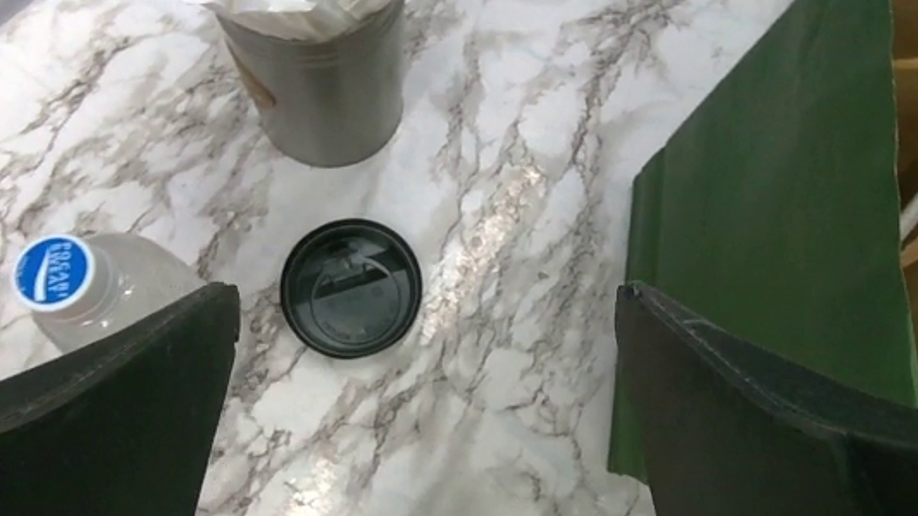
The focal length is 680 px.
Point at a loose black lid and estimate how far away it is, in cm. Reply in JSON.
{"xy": [348, 288], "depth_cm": 45.1}
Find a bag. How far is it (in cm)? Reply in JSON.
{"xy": [775, 186], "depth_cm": 28.2}
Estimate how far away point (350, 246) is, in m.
0.459
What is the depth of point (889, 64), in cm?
22.6
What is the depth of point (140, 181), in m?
0.469
